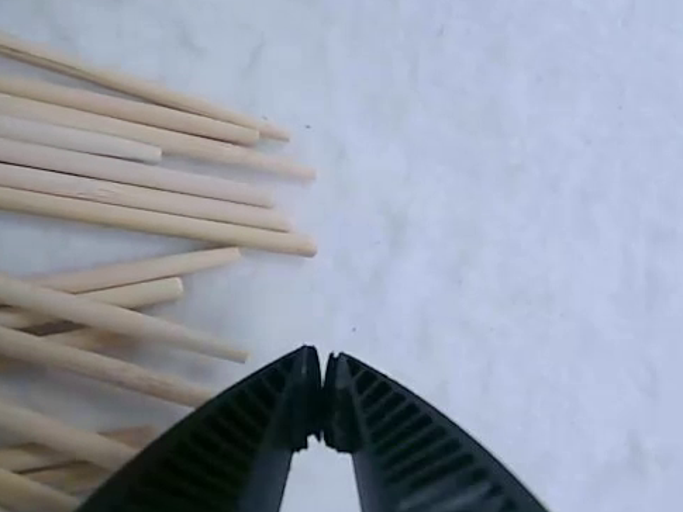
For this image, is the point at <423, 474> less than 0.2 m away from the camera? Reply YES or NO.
YES
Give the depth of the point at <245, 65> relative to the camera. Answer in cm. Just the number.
17.7
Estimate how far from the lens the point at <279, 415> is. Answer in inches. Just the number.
4.4
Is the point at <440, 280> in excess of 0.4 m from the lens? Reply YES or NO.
NO
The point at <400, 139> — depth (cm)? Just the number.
18.5
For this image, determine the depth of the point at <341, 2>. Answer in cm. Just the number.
19.2
